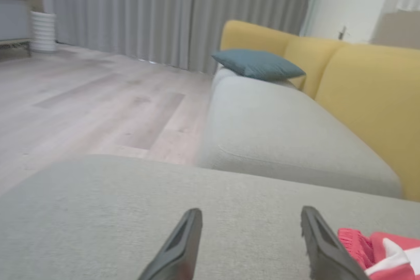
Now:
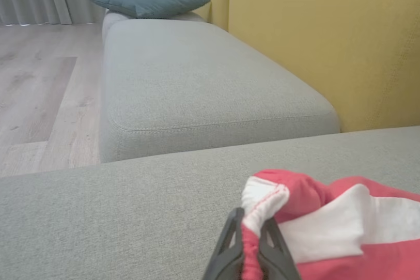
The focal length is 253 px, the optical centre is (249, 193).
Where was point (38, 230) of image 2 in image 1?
[168, 192]
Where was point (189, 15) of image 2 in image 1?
[285, 82]
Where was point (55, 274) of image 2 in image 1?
[178, 219]
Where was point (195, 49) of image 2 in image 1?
[287, 108]
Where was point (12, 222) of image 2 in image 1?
[152, 183]
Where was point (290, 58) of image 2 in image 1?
[366, 132]
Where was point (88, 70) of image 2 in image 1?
[191, 106]
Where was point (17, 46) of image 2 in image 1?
[144, 76]
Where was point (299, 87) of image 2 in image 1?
[370, 155]
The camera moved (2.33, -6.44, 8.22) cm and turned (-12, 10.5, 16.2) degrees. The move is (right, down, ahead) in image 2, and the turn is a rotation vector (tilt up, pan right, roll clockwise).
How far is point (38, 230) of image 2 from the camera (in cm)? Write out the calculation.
Match in image 1: (168, 192)
Lens distortion: too large to triangulate
Estimated depth ≈ 23.1 cm
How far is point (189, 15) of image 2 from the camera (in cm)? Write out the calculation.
Match in image 1: (285, 82)
Lens distortion: small
With the camera's turn undone = (285, 82) rotated by (12, -10.5, -16.2) degrees = (196, 12)
Shift in x = 196 - 189 = 7 px, too small to triangulate
Estimated depth ≈ 144.7 cm
